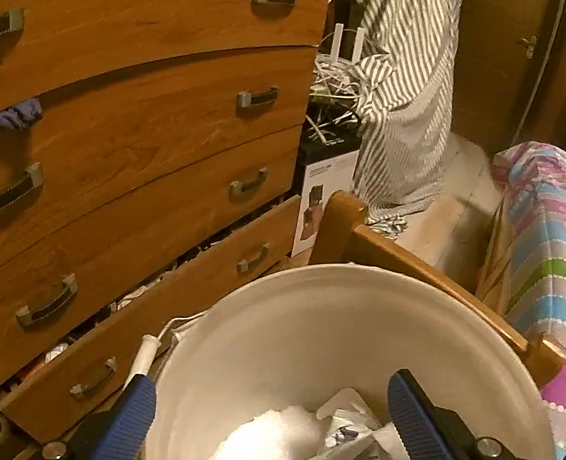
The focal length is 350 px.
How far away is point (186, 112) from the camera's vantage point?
18.37 inches

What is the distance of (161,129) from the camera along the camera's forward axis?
1.454 ft

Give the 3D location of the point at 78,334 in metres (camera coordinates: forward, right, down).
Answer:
(0.477, -0.335, 0.158)

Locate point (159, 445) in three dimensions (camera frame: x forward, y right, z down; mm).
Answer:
(131, -58, 98)

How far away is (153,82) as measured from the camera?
15.41 inches

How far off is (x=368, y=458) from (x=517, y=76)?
2.585 meters

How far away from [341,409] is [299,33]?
59.6 centimetres

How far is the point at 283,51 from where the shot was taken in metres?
0.559

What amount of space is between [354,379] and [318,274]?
0.404 feet

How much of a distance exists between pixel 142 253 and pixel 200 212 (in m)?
0.131

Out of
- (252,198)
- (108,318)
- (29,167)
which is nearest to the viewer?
(29,167)

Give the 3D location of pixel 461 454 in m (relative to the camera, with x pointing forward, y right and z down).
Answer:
(0.063, 0.045, 0.052)

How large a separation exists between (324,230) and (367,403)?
6.52 inches

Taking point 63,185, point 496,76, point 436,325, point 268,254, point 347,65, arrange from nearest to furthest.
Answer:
point 436,325, point 63,185, point 268,254, point 347,65, point 496,76

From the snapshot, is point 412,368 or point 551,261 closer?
point 412,368

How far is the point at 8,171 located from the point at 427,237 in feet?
4.014

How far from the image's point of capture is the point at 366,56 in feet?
3.259

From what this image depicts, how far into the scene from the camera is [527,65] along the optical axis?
175.8 centimetres

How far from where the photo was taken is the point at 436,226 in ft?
4.147

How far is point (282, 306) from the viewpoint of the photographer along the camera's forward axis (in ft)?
0.733

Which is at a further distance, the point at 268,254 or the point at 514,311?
the point at 268,254

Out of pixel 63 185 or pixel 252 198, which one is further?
pixel 252 198

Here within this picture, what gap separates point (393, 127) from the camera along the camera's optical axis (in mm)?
944
